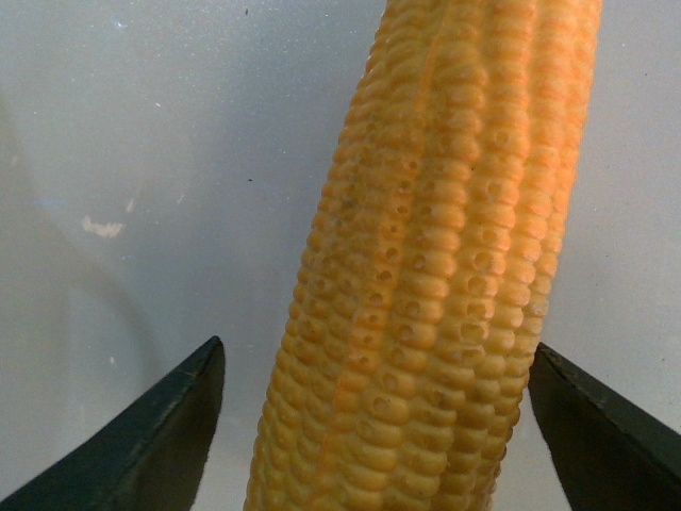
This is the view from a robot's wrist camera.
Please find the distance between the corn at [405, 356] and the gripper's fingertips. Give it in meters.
0.033 meters
